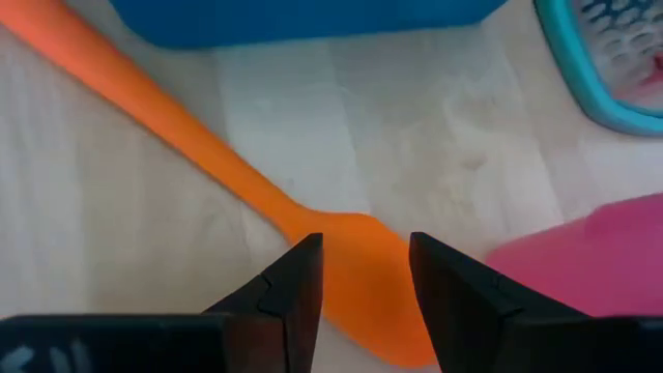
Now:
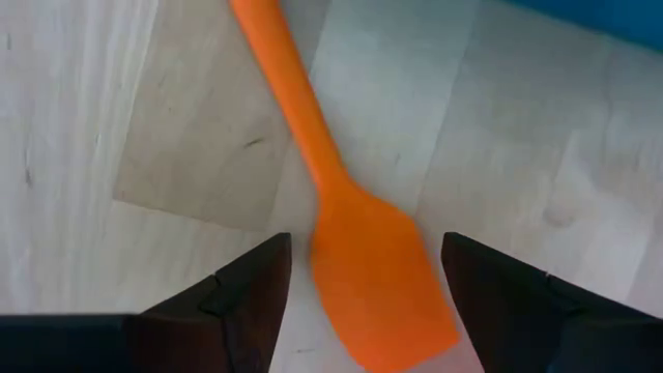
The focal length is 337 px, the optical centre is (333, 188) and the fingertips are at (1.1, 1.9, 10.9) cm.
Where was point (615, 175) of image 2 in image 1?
[487, 115]
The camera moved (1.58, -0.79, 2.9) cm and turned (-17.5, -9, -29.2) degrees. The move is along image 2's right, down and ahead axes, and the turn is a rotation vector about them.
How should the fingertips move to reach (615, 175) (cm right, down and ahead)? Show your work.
Match in image 1: (487, 115)
Lens distortion: too large to triangulate
Estimated depth ≈ 9.6 cm
Right of the camera ≈ 8.2 cm
Down from the camera ≈ -0.4 cm
From the fingertips = (right, down, depth) - fingertips = (8.2, -0.4, 9.6) - (1.1, 1.9, 10.9) = (7.1, -2.3, -1.3) cm
Is that point where the fingertips would close? no
